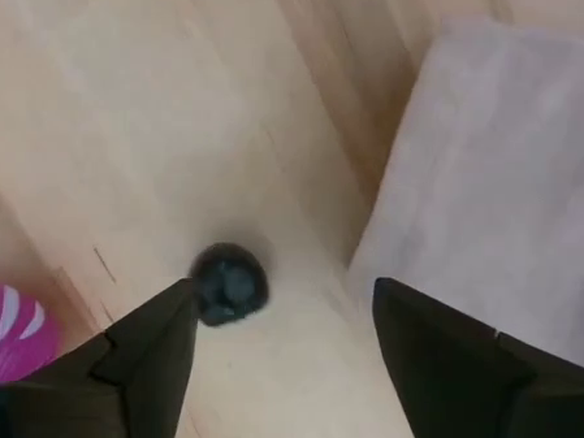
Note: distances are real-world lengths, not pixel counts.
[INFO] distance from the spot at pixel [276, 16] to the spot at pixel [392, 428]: 5.8 inches
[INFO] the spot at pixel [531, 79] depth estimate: 4.0 inches
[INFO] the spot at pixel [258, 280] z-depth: 5.3 inches
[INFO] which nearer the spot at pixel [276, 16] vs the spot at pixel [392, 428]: The spot at pixel [276, 16]
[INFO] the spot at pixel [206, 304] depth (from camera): 5.3 inches
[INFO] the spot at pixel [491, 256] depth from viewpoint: 4.6 inches
